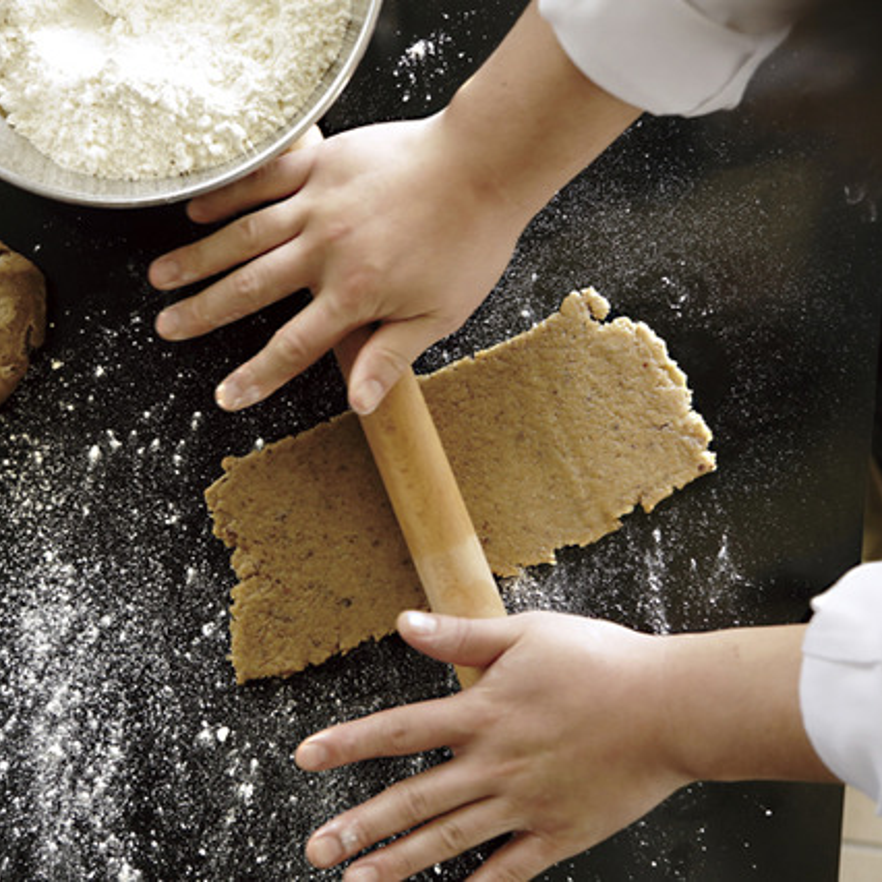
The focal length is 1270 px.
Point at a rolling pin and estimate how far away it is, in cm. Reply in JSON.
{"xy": [425, 500], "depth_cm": 58.0}
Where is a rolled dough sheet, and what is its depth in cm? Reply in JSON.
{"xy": [504, 458], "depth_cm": 62.5}
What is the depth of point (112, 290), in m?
0.629
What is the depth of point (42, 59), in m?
0.542
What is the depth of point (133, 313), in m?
0.629
